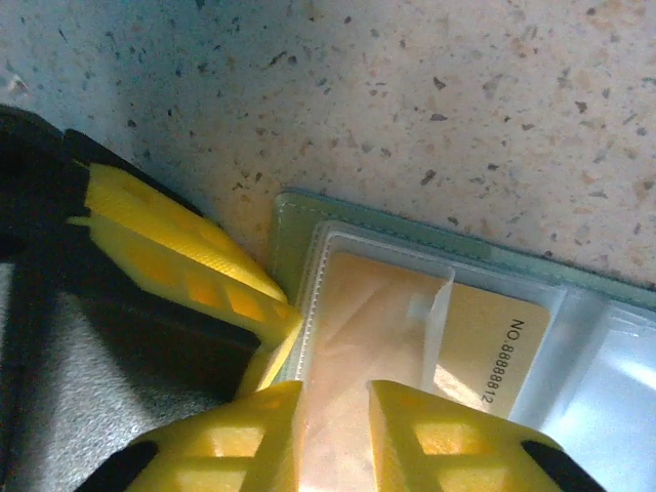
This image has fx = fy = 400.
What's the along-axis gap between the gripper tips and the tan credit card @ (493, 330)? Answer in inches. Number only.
0.5
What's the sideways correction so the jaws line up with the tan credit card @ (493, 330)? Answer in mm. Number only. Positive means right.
+39
